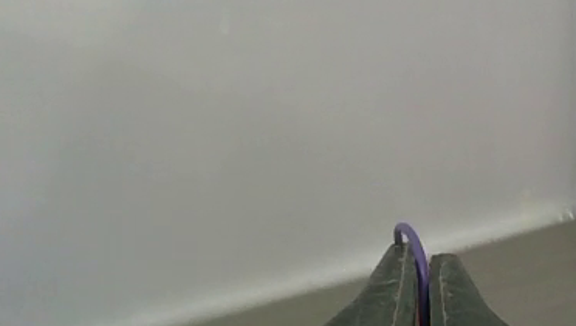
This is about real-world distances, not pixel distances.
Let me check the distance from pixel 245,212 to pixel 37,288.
I'd say 289 mm.
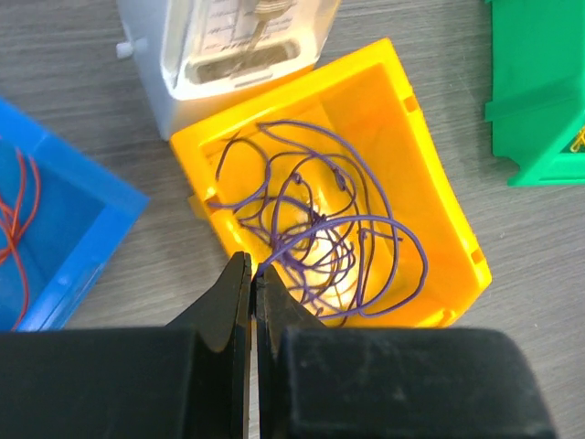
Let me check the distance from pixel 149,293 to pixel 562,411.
I'd say 350 mm.
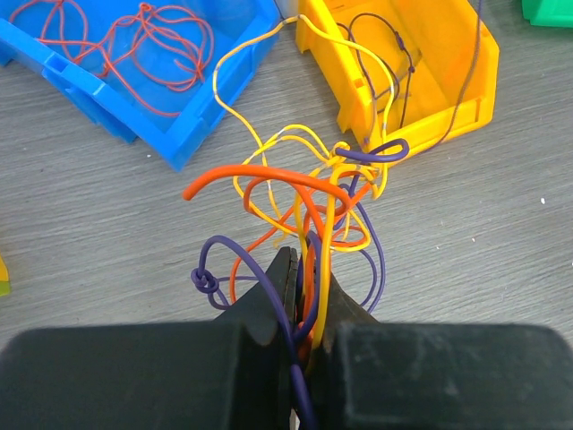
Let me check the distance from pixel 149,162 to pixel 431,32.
I'd say 280 mm.
